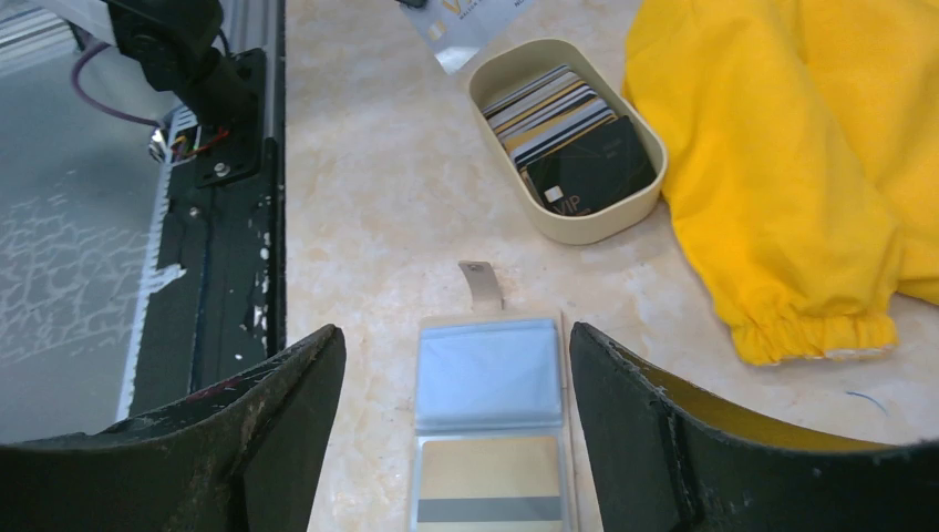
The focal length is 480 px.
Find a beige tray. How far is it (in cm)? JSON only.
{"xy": [529, 60], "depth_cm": 42.0}
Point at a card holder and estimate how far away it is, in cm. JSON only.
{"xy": [494, 459], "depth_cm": 29.5}
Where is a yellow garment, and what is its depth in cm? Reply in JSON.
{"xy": [781, 88], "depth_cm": 29.8}
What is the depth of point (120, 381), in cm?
39.0
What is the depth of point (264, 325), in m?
0.39
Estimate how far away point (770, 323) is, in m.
0.28
